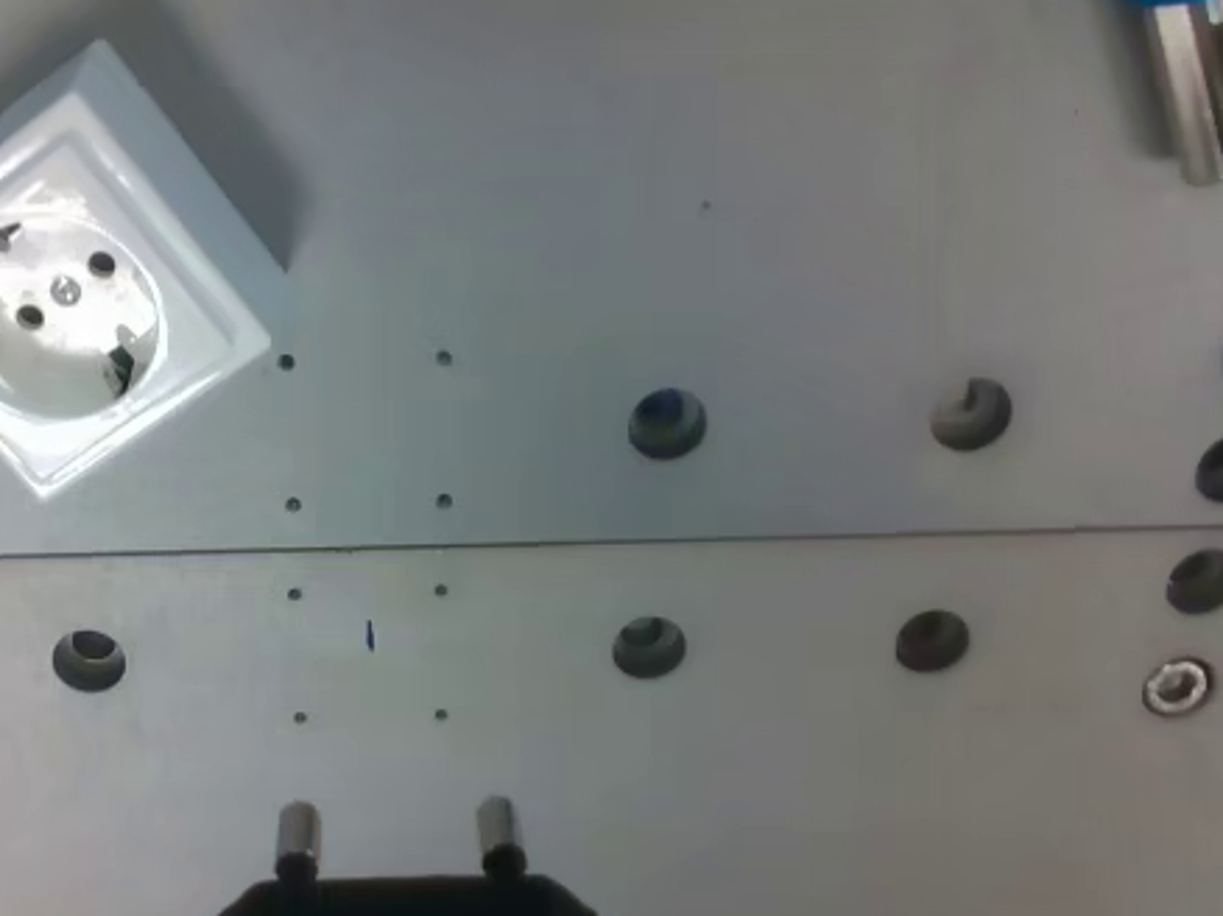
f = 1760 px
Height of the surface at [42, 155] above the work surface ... 4.8 cm
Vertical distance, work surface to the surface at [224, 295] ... 4.8 cm
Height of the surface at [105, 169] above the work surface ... 4.8 cm
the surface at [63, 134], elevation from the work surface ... 4.7 cm
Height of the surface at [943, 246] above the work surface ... 0.0 cm
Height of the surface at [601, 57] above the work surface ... 0.0 cm
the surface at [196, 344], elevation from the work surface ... 5.0 cm
